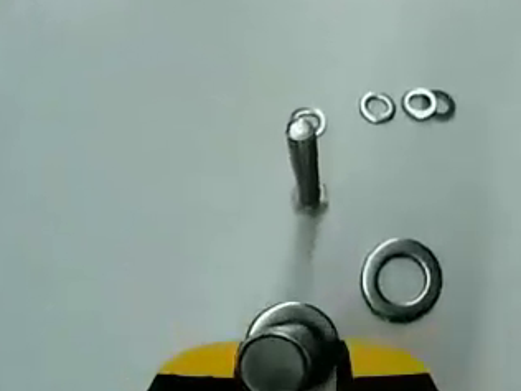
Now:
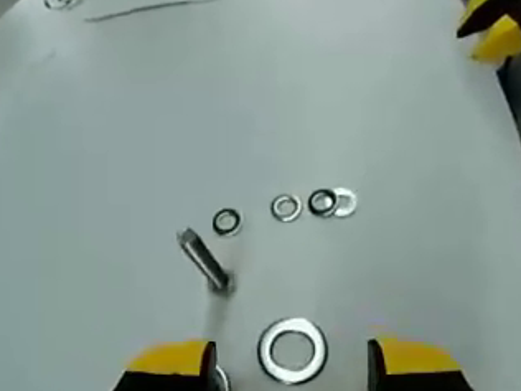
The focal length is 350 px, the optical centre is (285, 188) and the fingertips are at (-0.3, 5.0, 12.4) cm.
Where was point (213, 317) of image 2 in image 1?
[301, 241]
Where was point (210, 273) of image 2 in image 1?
[304, 182]
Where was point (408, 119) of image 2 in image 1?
[489, 26]
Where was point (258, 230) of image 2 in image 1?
[346, 133]
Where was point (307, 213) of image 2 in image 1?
[401, 115]
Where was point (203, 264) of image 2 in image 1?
[310, 171]
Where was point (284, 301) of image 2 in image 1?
[387, 218]
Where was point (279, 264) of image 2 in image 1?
[377, 174]
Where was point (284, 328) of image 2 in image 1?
[392, 251]
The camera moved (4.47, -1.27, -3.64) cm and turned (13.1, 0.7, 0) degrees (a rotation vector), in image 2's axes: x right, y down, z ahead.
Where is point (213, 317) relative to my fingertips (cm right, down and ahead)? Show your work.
Same point in image 1: (301, 241)
Lens distortion: small
Without the rotation = (301, 241) rotated by (-13.1, -0.7, 0) degrees = (298, 327)
Disparity in x = 298 − 213 = 85 px
Pixels from centre = 298 − 285 = 13 px
Depth = (focal length × move right − pixels from centre × move ahead) / disparity = (350 × 4.47 − 13 × (-3.64)) / 85 = (1564.5 − (-47.32)) / 85 = 1611.82 / 85 = 19.0 cm
Right of the camera ≈ -4.1 cm
Down from the camera ≈ 7.4 cm
Offset = (right, down, depth) − fingertips = (-4.1, 7.4, 19.0) − (-0.3, 5.0, 12.4) = (-3.8, 2.4, 6.6) cm
Would the fingertips close on that exact spot? no
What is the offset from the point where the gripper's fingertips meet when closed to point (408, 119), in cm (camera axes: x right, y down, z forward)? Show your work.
Same point in image 1: (489, 26)
Lens distortion: too large to triangulate
Depth by eye ≈ 25.0 cm
Right of the camera ≈ 9.3 cm
Down from the camera ≈ -5.2 cm
Offset = (right, down, depth) − fingertips = (9.3, -5.2, 25.0) − (-0.3, 5.0, 12.4) = (9.6, -10.2, 12.6) cm
Would the fingertips close on that exact spot? no
